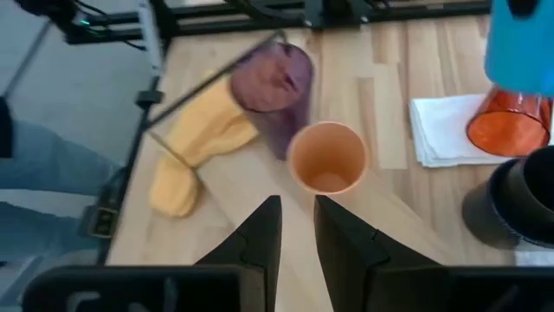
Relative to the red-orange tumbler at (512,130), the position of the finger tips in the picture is lower.
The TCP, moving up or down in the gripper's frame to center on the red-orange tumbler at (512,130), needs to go 0.043 meters down.
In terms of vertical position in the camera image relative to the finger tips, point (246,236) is further down.
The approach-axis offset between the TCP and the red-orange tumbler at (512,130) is 0.276 meters.
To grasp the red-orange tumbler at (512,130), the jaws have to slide right.
